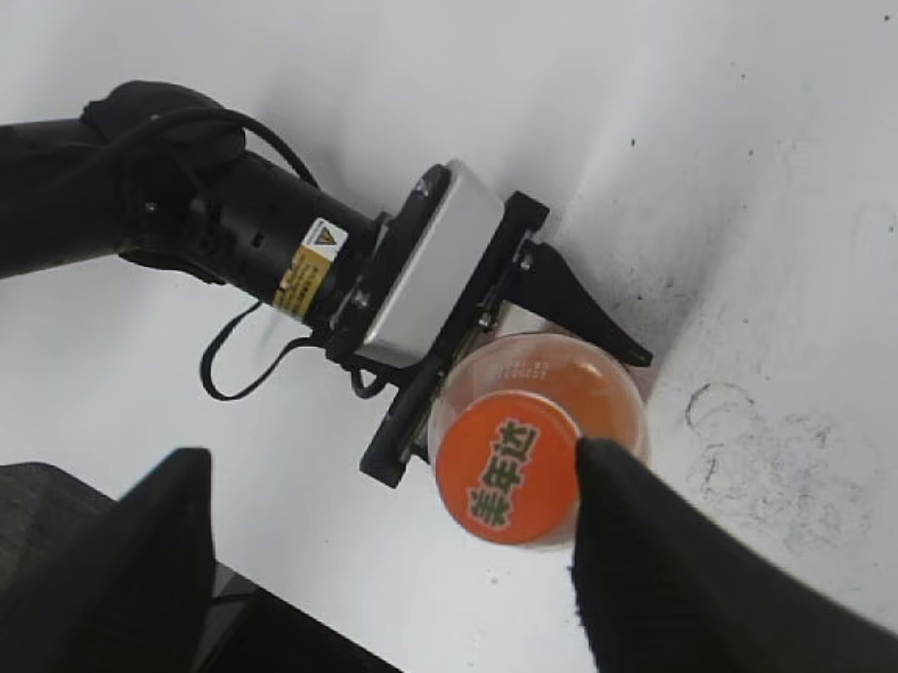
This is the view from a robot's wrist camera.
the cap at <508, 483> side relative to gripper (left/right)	right
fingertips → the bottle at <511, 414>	0.039 m
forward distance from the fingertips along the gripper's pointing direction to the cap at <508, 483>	0.023 m
